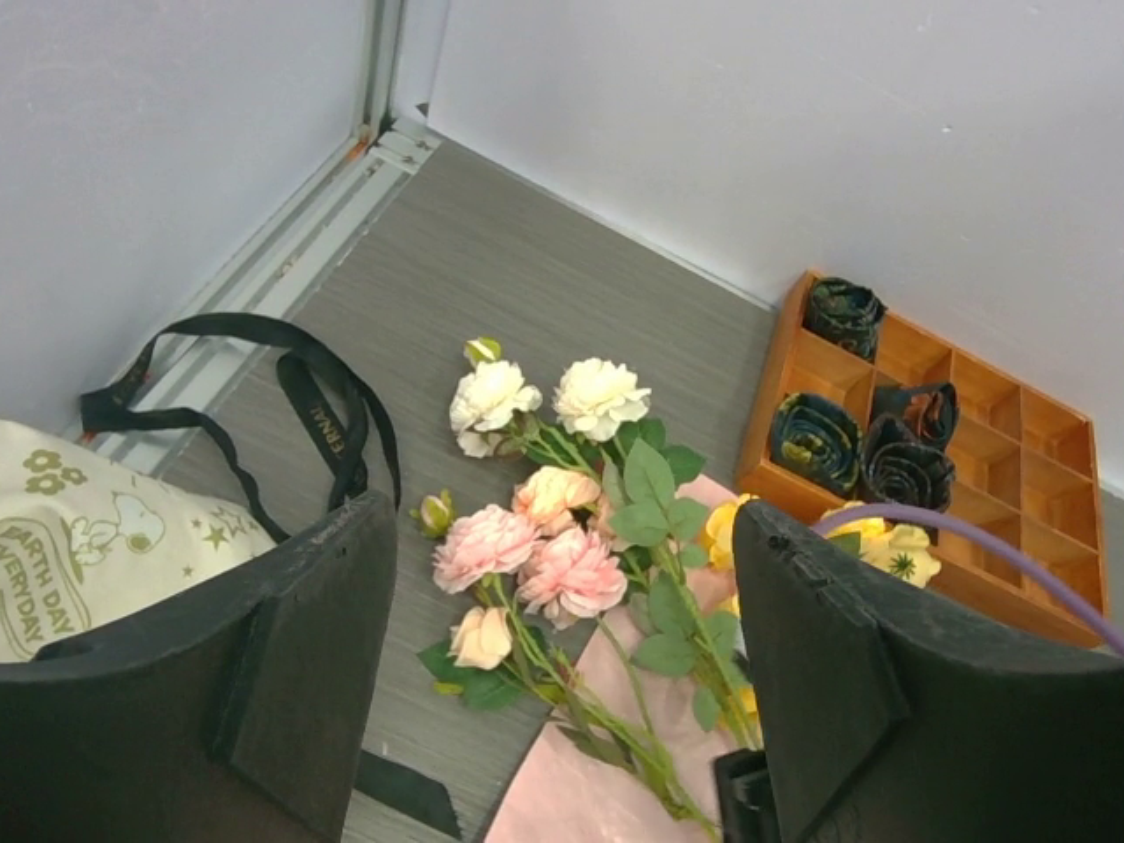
### Can I get the width of the black ribbon at x=814, y=429? (Unit: meters) Reply in plain English.
About 0.080 meters across.

### What depth does the camera see the black ribbon at x=814, y=429 at? (Unit: meters) Reply in plain English.
Estimated at 0.658 meters.

